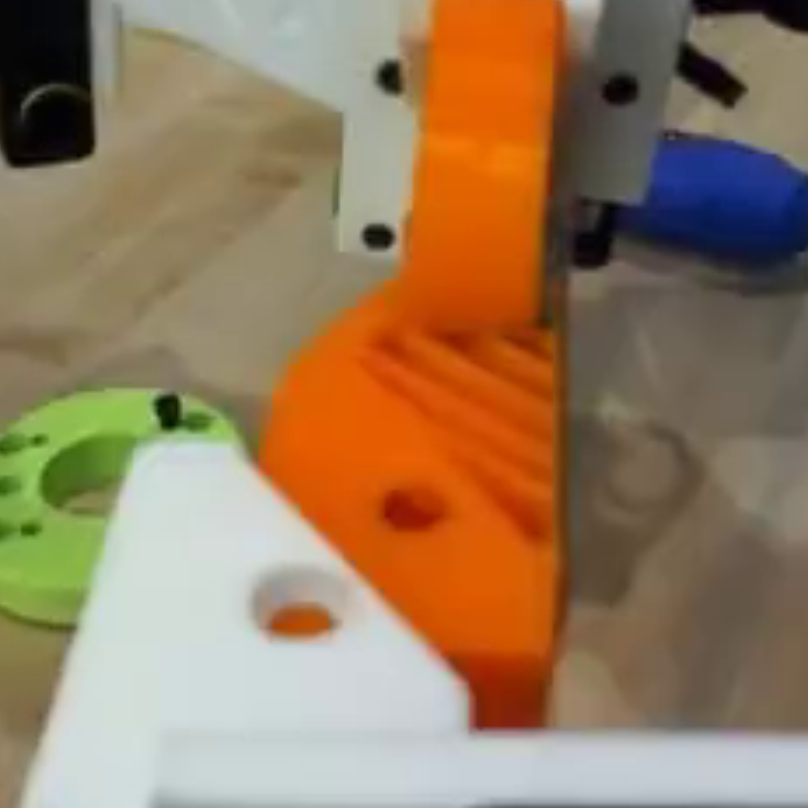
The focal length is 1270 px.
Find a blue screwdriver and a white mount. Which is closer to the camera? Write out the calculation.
Blue screwdriver: pixel (732, 197), depth ≈ 50.0 cm
White mount: pixel (243, 634), depth ≈ 12.7 cm
Comparison: 12.7 < 50.0
Closer: white mount
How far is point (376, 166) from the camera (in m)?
0.276
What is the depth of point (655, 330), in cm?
48.6
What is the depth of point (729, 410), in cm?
44.7
